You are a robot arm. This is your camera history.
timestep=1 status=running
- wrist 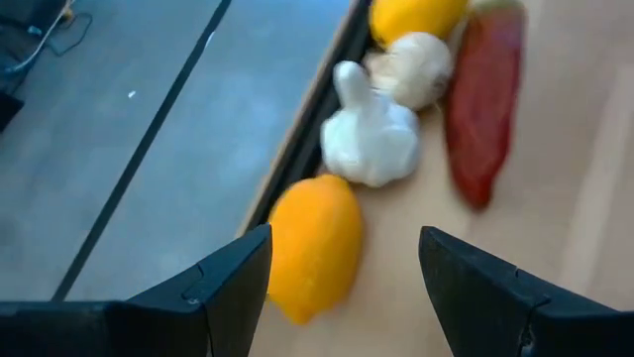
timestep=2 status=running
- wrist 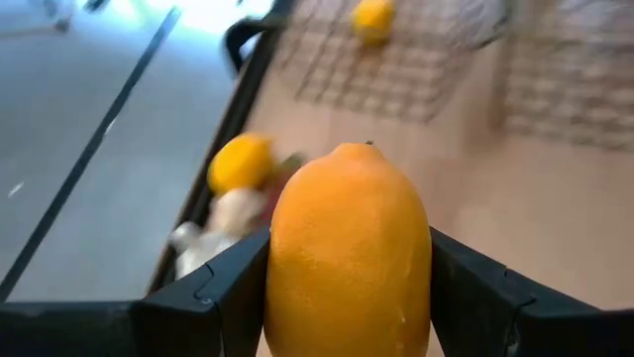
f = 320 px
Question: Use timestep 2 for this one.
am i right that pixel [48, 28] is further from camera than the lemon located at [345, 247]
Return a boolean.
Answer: True

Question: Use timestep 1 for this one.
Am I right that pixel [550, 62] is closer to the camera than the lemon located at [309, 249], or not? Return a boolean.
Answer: False

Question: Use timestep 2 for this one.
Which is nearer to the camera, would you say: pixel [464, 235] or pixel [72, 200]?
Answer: Pixel [464, 235].

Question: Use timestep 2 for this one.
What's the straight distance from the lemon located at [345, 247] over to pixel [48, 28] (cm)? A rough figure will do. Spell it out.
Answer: Two hundred ninety-eight centimetres.

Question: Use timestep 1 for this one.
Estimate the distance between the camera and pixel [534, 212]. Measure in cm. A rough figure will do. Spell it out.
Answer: Seventeen centimetres.

